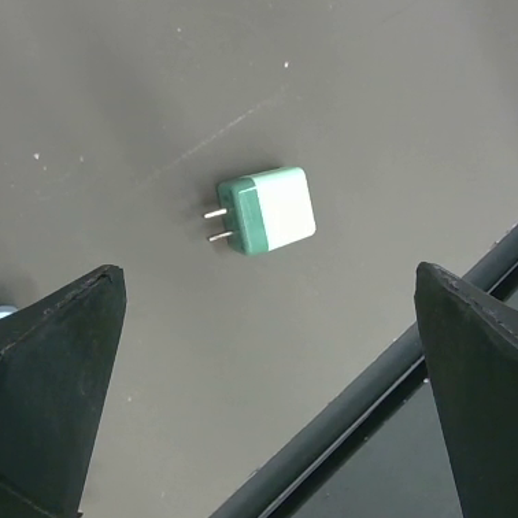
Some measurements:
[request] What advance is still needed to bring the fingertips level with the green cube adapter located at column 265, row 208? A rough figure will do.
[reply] 11 centimeters.
